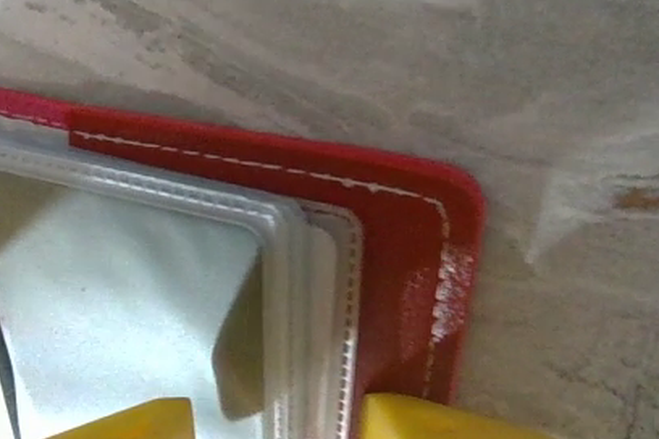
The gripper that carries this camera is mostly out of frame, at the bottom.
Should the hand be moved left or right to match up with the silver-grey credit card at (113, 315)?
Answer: left
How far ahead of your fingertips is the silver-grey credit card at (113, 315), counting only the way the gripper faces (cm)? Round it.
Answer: 1 cm
